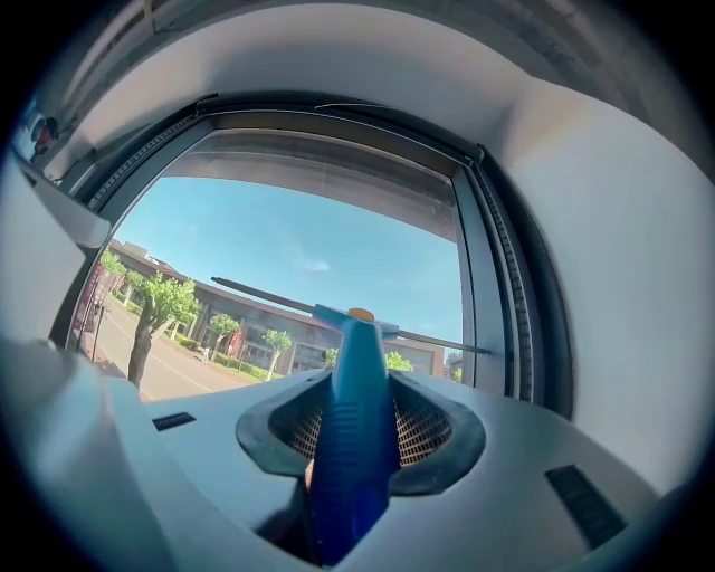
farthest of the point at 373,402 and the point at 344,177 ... point at 344,177
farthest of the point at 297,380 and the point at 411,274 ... point at 411,274
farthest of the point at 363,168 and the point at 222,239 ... point at 363,168
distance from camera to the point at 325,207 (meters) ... 0.407
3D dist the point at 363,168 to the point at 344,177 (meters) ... 0.067
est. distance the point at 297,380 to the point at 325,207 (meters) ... 0.420
